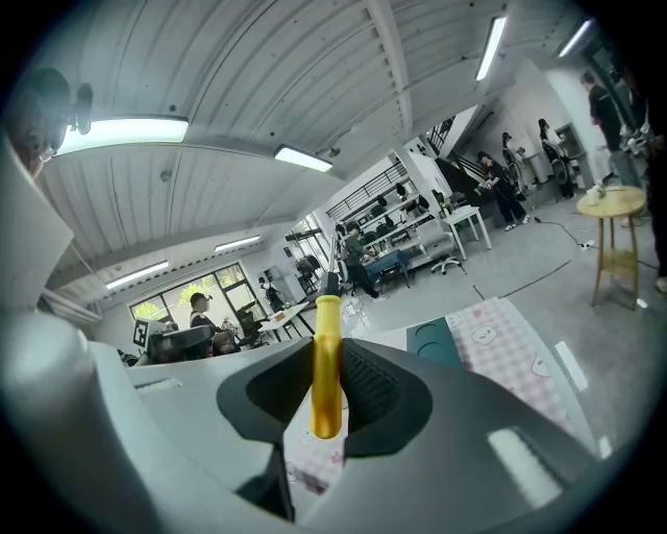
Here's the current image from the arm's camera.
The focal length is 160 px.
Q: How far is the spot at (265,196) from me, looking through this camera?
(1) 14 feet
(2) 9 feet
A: (2) 9 feet
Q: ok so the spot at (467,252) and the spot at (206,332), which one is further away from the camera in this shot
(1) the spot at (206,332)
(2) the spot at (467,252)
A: (2) the spot at (467,252)
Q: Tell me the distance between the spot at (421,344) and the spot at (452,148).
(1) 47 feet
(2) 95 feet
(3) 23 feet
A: (3) 23 feet
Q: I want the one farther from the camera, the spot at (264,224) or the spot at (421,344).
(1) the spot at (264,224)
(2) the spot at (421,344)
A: (1) the spot at (264,224)
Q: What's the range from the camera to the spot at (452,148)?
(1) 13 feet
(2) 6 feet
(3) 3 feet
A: (1) 13 feet
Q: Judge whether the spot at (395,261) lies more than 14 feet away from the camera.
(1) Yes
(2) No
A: (2) No
